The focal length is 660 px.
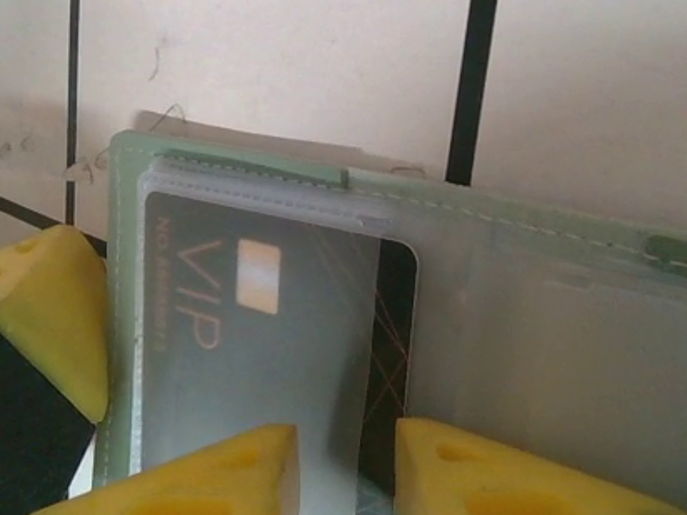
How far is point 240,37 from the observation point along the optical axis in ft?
0.368

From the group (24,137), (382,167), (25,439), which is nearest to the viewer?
(382,167)

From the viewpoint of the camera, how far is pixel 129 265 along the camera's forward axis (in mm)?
132

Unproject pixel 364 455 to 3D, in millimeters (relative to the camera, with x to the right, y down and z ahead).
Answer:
(3, 31, 104)

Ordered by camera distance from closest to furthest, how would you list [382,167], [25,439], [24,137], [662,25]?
[662,25]
[382,167]
[25,439]
[24,137]

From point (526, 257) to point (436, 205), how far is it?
14mm

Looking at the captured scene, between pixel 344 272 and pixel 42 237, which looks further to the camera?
pixel 42 237

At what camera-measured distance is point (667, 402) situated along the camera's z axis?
0.077 meters

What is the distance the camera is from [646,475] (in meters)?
0.080

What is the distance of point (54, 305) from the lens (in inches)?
4.84

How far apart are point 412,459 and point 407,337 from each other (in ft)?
0.069

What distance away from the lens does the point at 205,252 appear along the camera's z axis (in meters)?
0.117

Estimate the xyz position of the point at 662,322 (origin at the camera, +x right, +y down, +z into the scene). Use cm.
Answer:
(3.6, 0.7, 7.6)

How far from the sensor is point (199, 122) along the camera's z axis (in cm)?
12.2

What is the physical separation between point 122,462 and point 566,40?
121 millimetres

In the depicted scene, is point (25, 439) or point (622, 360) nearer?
point (622, 360)

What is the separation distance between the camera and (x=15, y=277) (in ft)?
0.390

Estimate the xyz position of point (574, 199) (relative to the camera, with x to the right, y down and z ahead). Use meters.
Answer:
(0.029, -0.007, 0.082)

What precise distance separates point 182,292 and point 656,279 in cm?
8.0

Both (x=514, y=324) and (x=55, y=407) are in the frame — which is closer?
(x=514, y=324)

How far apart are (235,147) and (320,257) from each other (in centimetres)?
2.9

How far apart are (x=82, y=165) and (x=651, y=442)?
4.98 inches

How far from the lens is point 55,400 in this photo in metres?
0.124
